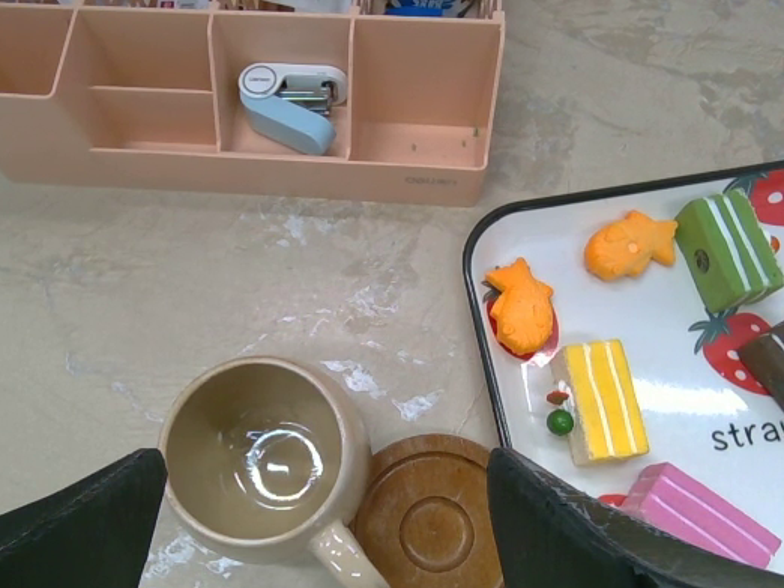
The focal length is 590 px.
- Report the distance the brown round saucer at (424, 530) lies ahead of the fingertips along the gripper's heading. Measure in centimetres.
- 6.8 centimetres
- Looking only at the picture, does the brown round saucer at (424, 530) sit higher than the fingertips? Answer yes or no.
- No
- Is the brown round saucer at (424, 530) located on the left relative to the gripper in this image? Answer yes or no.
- No
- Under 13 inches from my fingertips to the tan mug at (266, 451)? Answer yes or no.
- Yes
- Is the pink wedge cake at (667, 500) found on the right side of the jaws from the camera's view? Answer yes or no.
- Yes
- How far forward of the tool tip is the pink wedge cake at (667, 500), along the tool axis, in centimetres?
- 6.6 centimetres
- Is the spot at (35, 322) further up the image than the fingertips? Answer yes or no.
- Yes
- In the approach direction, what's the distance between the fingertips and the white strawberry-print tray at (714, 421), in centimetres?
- 11.8 centimetres
